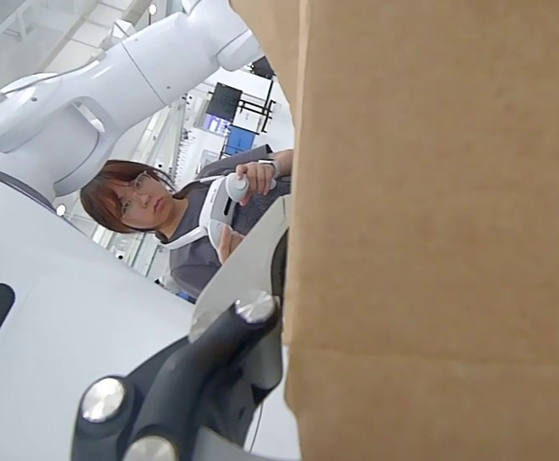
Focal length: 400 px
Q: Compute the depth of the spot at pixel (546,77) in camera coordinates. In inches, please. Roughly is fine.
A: Roughly 3 inches from the viewpoint.
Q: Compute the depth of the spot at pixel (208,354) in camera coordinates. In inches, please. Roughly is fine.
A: Roughly 3 inches from the viewpoint.
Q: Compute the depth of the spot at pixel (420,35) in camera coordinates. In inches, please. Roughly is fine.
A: Roughly 3 inches from the viewpoint.
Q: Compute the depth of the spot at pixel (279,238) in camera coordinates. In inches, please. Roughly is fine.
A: Roughly 4 inches from the viewpoint.
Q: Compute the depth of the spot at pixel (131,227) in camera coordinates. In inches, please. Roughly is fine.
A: Roughly 40 inches from the viewpoint.
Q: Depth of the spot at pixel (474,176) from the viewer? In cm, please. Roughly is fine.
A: Looks like 6 centimetres.
